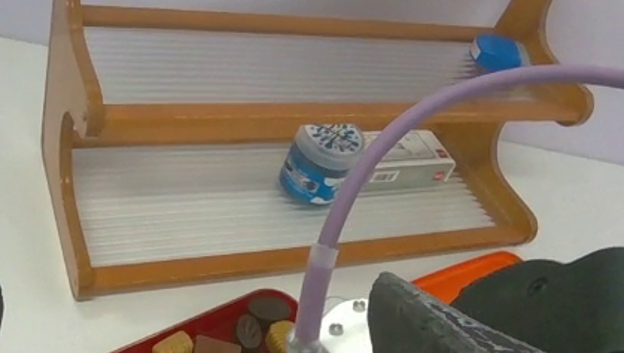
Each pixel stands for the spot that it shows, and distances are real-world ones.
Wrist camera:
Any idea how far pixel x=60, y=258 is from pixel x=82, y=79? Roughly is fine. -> Somewhere around 0.17 meters.
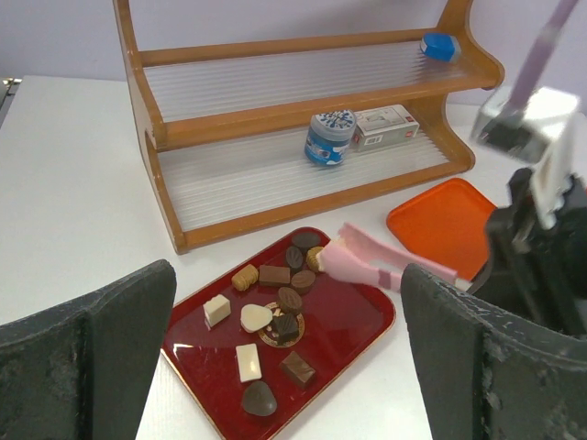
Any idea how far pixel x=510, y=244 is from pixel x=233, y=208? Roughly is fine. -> Somewhere around 0.37 meters.
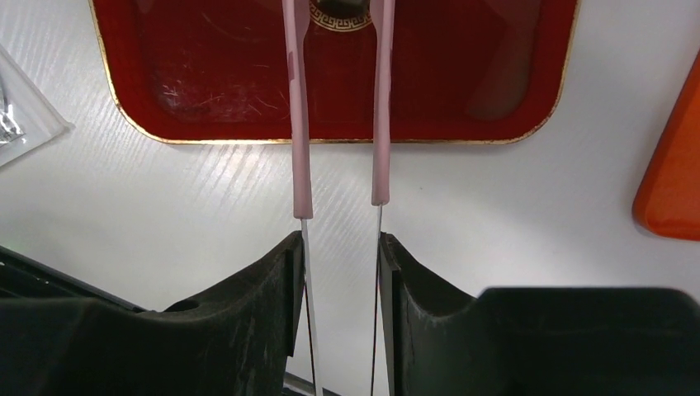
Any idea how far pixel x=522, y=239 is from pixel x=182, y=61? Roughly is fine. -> Somewhere around 0.25 meters.
